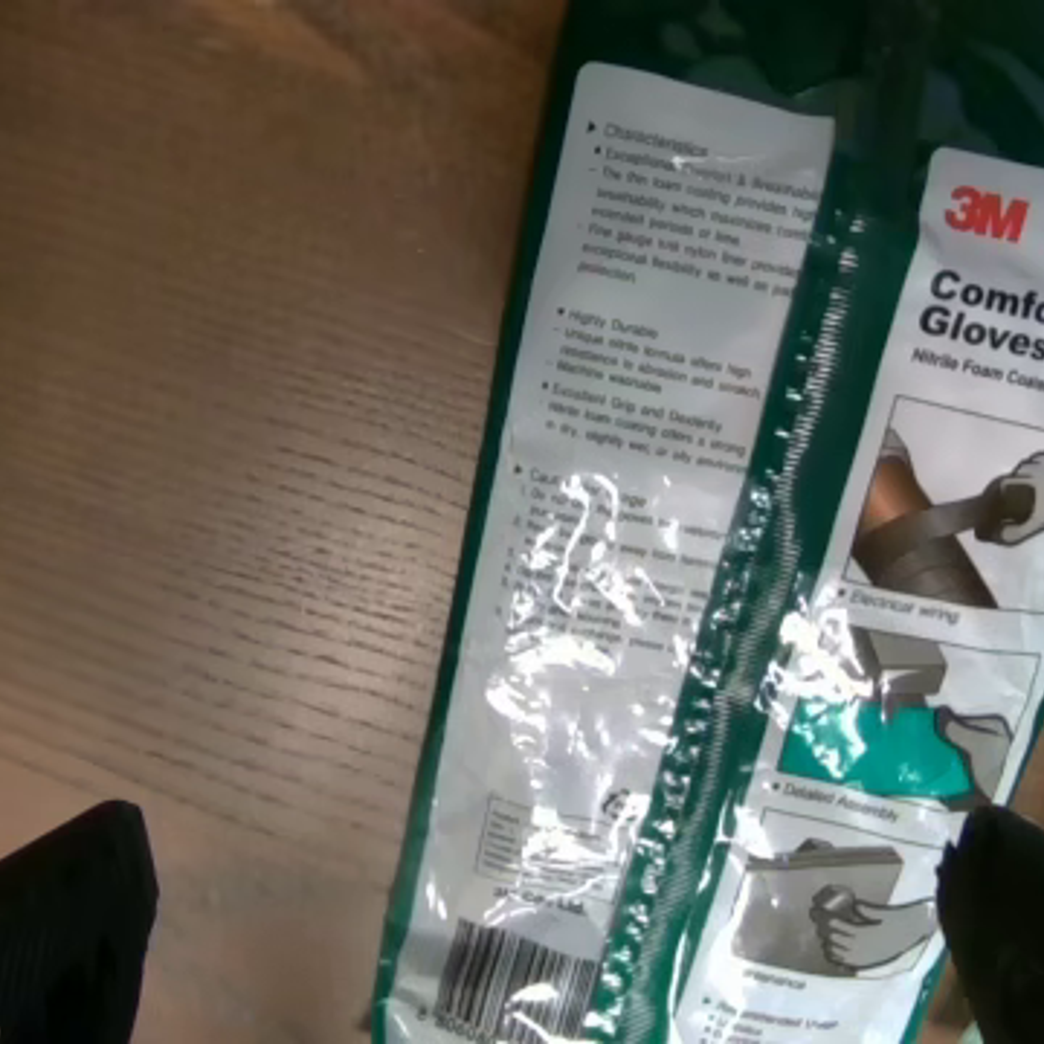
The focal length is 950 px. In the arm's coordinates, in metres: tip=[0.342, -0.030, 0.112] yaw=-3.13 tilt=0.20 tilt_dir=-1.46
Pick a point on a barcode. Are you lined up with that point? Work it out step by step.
Barcode: at (517, 987)
Going straight down, the gripper lands at: (546, 554)
Gap right in the image ≈ -0.006 m
Gap up in the image ≈ -0.110 m
Image right, in the arm's axes = (cos(yaw), sin(yaw)) = (cos(-3.13), sin(-3.13)) = (-1.000, -0.012)
Image up, in the arm's axes = (-sin(yaw), cos(yaw)) = (0.012, -1.000)
Move = gap right · image right + gap up · image up = -0.006 · (-1.000, -0.012) + (-0.110) · (0.012, -1.000) = (0.005, 0.110) m
Target = tip + move = (0.342, -0.030) + (0.005, 0.110) = (0.347, 0.080) m
Distance to move = √(0.005² + 0.110²) = 0.110 m
Lined up (within 0.02 m)? 0.110 ≥ 0.02, so no
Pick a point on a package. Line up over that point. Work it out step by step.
Package: at (891, 204)
Going straight down, the gripper lands at: (546, 554)
Gap right in the image ≈ 0.064 m
Gap up in the image ≈ 0.071 m
Image right, in the arm's axes = (cos(yaw), sin(yaw)) = (cos(-3.13), sin(-3.13)) = (-1.000, -0.012)
Image up, in the arm's axes = (-sin(yaw), cos(yaw)) = (0.012, -1.000)
Move = gap right · image right + gap up · image up = 0.064 · (-1.000, -0.012) + 0.071 · (0.012, -1.000) = (-0.063, -0.072) m
Target = tip + move = (0.342, -0.030) + (-0.063, -0.072) = (0.279, -0.102) m
Distance to move = √((-0.063)² + (-0.072)²) = 0.096 m
Lined up before the move (within 0.02 m)? 0.096 ≥ 0.02, so no
